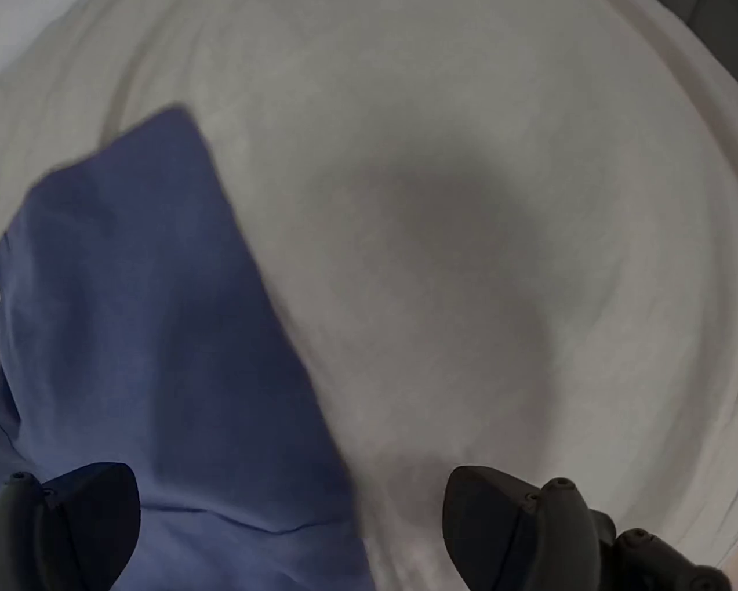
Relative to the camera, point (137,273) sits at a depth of 11.5 centimetres.
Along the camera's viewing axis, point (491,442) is 9.9 centimetres out.
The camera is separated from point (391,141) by 12.4 centimetres.
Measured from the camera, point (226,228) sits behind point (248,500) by 2.2 centimetres.
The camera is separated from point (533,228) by 11.3 centimetres.
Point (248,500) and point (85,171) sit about 19.0 centimetres from each other.
